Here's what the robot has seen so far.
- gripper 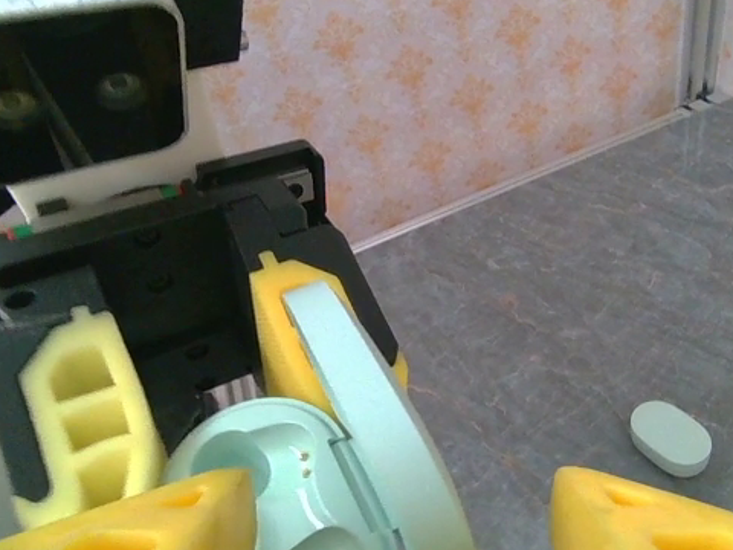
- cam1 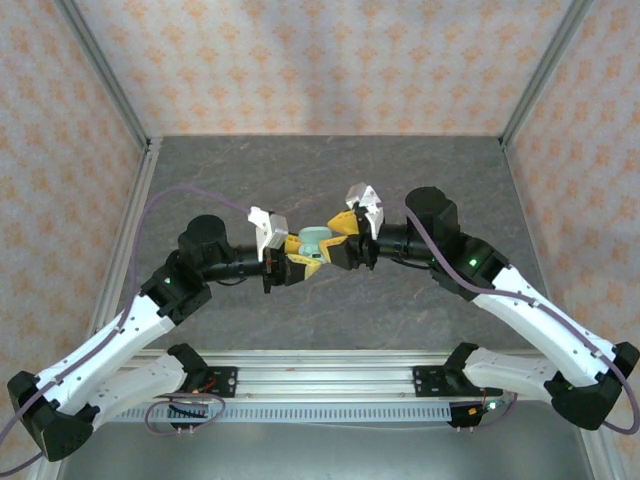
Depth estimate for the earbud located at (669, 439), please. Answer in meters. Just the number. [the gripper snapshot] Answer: 0.420
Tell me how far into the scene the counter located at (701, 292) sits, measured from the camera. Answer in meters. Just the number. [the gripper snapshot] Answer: 0.538
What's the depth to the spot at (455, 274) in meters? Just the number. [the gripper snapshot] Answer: 0.650
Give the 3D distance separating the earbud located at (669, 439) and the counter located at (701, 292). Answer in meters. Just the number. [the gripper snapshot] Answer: 0.182
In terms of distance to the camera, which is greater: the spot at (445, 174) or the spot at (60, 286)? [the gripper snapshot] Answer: spot at (445, 174)
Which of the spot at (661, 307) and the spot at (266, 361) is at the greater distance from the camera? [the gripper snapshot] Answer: spot at (661, 307)
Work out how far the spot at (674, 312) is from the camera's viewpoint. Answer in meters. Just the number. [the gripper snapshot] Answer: 0.531
